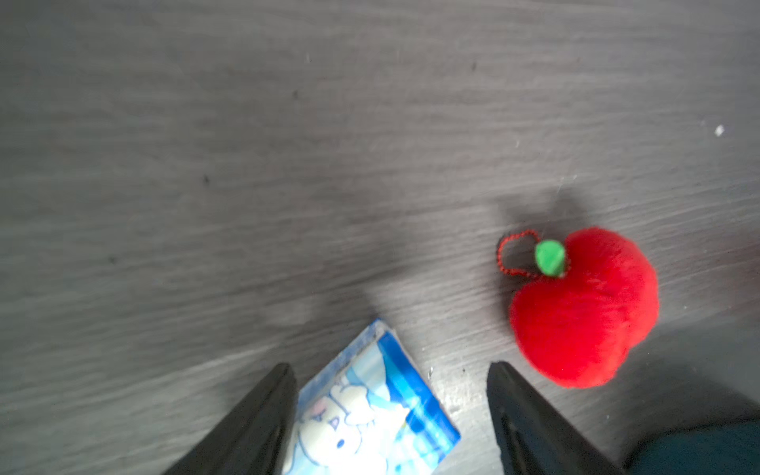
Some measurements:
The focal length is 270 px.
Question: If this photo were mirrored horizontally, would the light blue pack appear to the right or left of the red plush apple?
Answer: right

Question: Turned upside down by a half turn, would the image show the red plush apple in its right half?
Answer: no

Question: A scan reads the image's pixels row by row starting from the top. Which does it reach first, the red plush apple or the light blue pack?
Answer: the red plush apple

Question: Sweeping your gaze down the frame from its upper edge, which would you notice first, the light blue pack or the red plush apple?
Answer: the red plush apple

